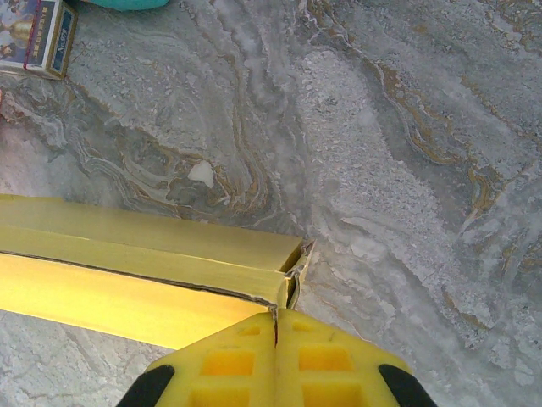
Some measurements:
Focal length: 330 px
what correction lines the end effector up with the small printed card box at <38, 38>? horizontal and vertical
A rough figure will do. Spell it out. Answer: Seven inches left; three inches up
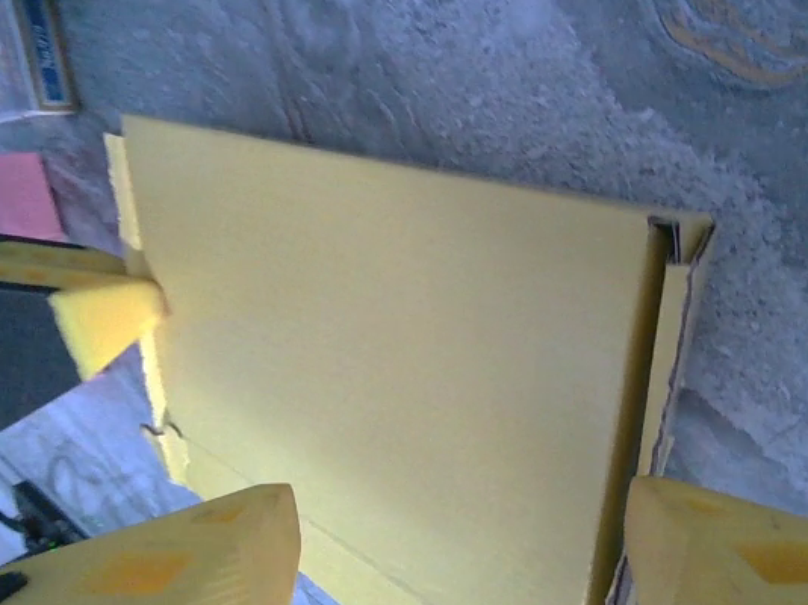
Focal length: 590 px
what correction lines the end effector up with the small carton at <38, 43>? horizontal and vertical
A rough figure will do. Spell it out. Answer: Eight inches left; two inches up
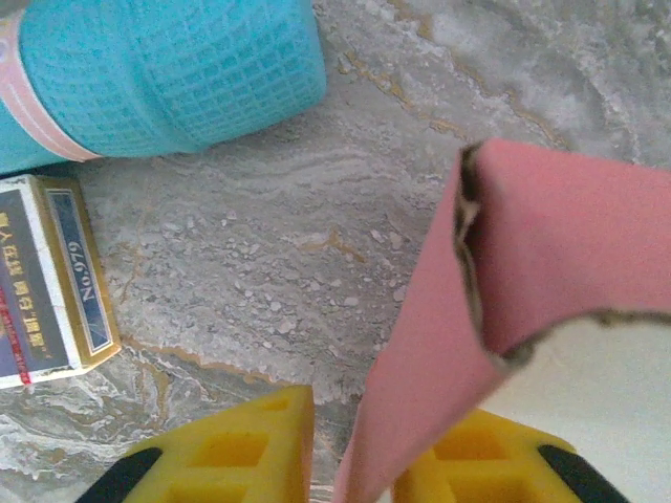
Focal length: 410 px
what correction lines the end effector up with the small carton at <52, 277>? horizontal and vertical
A rough figure will do. Spell it out. Answer: Three inches left; one inch up
